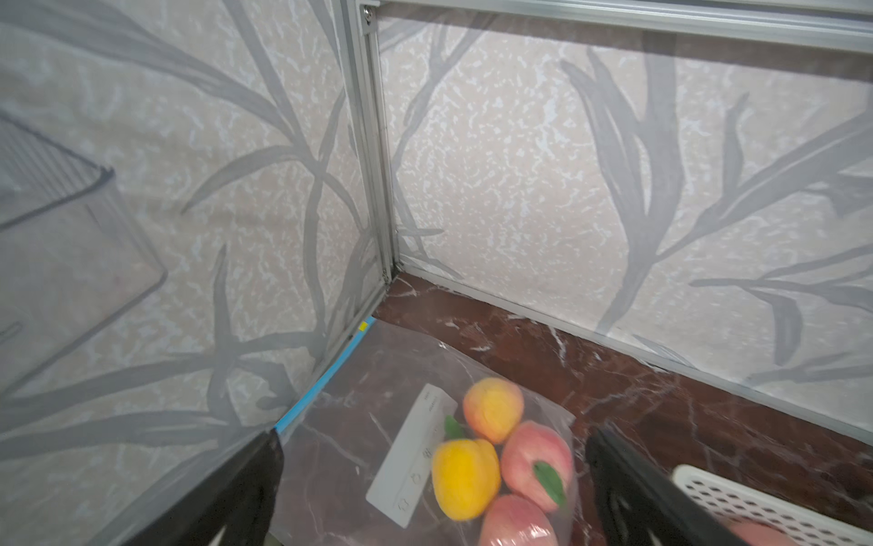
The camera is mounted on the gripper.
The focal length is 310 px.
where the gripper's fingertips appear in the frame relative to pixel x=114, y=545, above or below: above
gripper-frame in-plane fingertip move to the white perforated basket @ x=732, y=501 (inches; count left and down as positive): (-11.5, 9.3)
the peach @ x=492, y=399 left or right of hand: right
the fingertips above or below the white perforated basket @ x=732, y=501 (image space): above
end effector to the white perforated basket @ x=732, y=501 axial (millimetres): 109
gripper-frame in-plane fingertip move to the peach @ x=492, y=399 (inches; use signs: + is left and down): (-2.7, 7.8)
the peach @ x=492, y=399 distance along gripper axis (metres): 0.194
